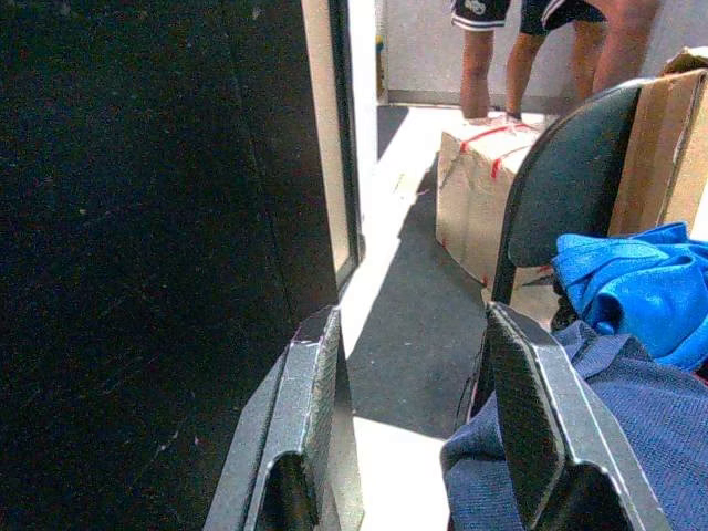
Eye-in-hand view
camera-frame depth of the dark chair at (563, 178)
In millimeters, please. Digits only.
430
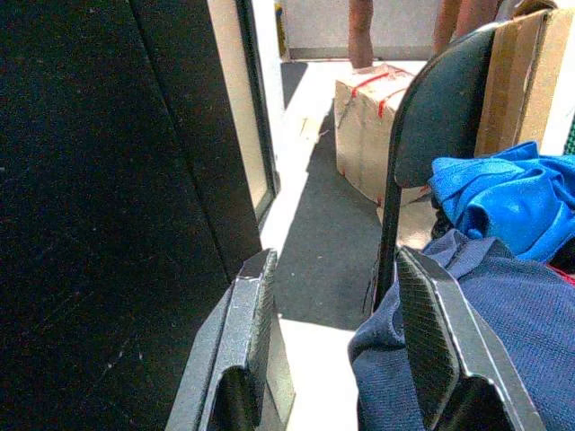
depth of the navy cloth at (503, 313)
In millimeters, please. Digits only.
175
